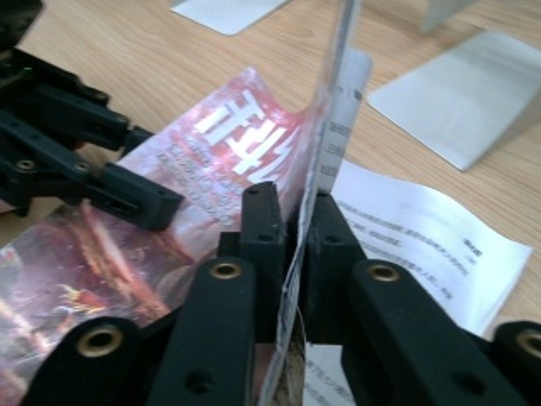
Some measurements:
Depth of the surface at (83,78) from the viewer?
roughly 0.294 metres
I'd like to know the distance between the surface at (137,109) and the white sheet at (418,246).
roughly 0.210 metres
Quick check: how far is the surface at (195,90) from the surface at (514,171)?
roughly 0.215 metres
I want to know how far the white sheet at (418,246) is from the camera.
roughly 0.187 metres
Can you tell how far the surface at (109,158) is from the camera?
roughly 0.239 metres
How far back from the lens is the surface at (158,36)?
roughly 0.325 metres
